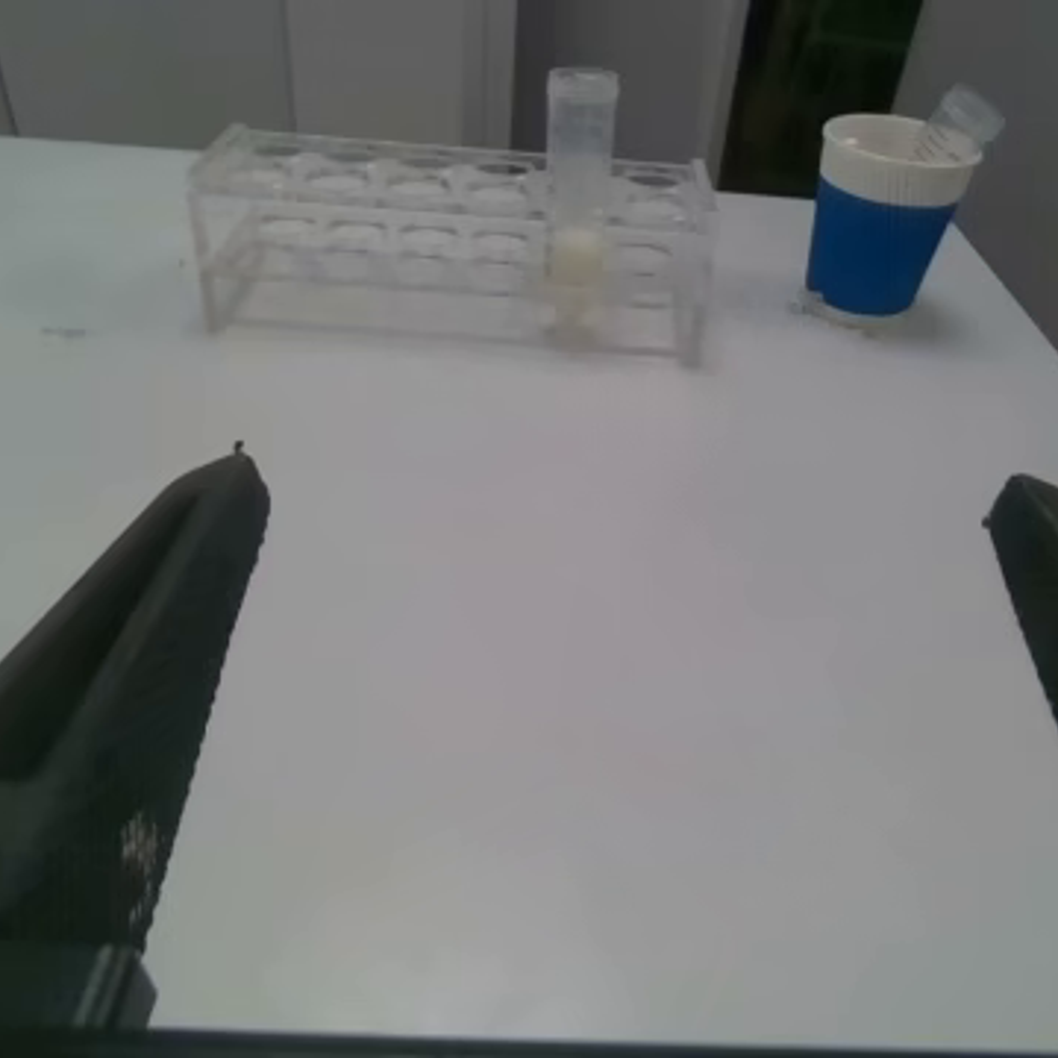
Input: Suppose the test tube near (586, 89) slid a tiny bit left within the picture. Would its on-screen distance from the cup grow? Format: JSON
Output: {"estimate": "yes"}
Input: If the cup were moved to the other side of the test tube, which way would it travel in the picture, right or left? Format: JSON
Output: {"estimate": "left"}
